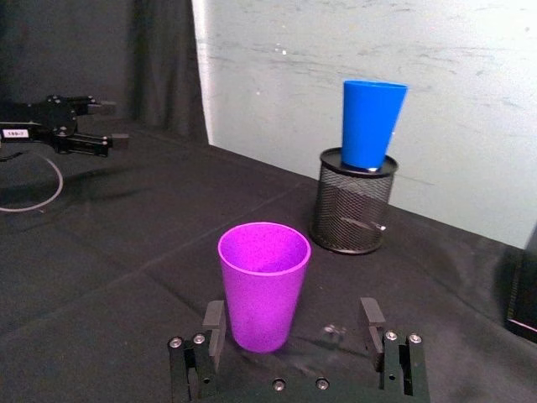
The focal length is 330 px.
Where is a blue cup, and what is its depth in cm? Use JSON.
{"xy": [372, 102], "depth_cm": 30.7}
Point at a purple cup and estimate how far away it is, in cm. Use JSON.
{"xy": [263, 255], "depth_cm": 26.6}
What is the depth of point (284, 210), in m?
0.455
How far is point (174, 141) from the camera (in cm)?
71.4
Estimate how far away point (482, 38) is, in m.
0.563
